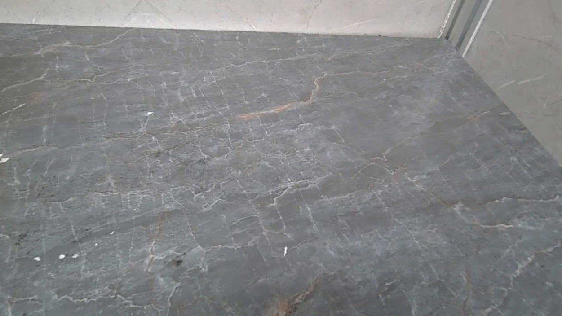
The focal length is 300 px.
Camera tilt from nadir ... 44°
